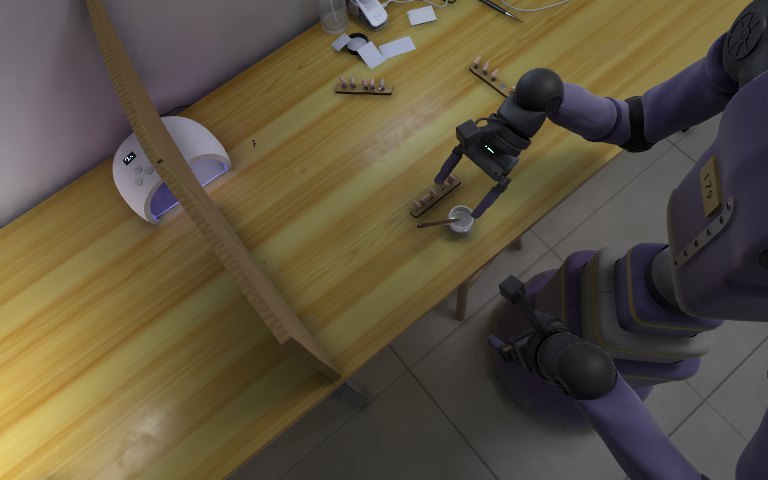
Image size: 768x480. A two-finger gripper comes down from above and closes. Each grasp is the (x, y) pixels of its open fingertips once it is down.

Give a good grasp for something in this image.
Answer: [[355, 61], [375, 42]]

